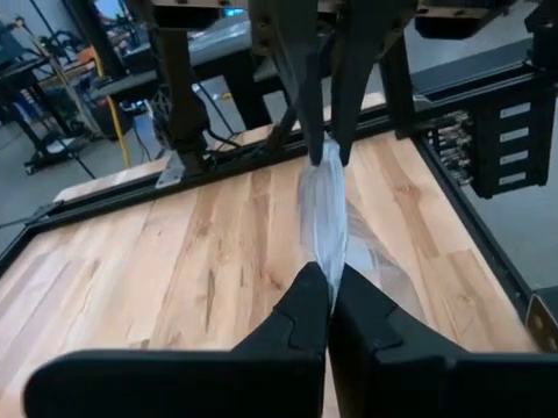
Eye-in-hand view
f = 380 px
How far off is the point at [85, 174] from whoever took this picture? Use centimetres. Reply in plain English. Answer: The point at [85, 174] has a depth from the camera of 368.6 centimetres.
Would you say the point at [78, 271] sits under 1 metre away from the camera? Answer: yes
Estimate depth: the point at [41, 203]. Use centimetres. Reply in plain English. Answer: The depth of the point at [41, 203] is 342.2 centimetres.
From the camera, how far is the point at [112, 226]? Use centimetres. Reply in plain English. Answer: From the lens, the point at [112, 226] is about 69.4 centimetres away.
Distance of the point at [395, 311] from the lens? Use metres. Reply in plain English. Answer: The camera sees the point at [395, 311] at a depth of 0.071 metres.
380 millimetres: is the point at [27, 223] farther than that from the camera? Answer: yes
